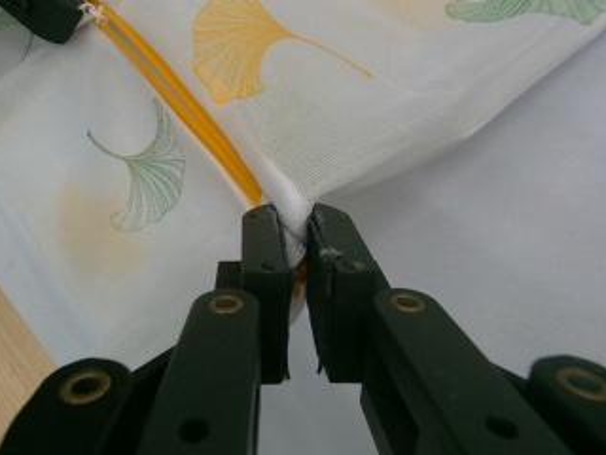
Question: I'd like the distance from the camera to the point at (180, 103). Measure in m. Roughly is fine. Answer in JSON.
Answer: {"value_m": 0.16}

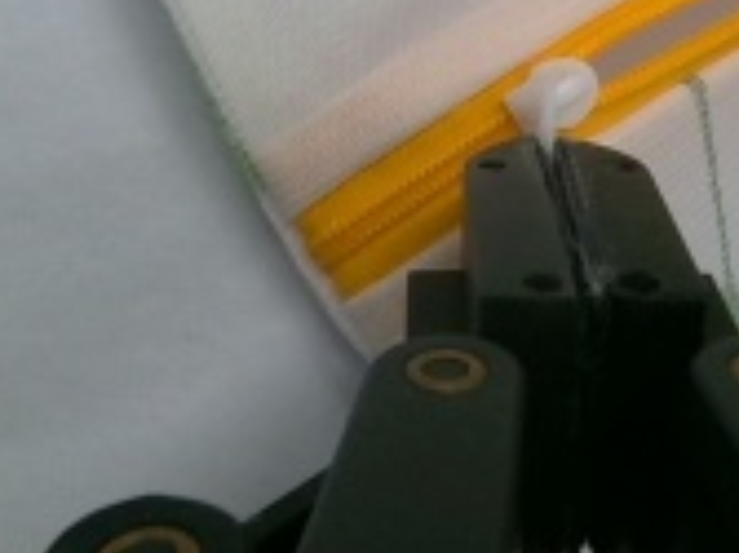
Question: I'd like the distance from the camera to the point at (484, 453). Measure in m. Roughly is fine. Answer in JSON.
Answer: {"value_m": 0.07}

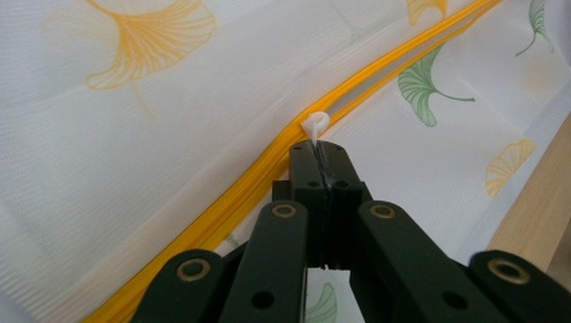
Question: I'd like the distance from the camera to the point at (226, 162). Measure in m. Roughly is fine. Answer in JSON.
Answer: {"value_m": 0.11}

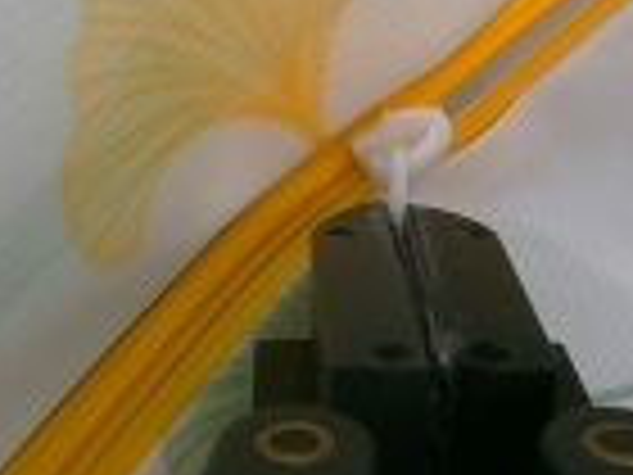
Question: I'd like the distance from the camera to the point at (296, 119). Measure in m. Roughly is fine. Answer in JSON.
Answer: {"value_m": 0.12}

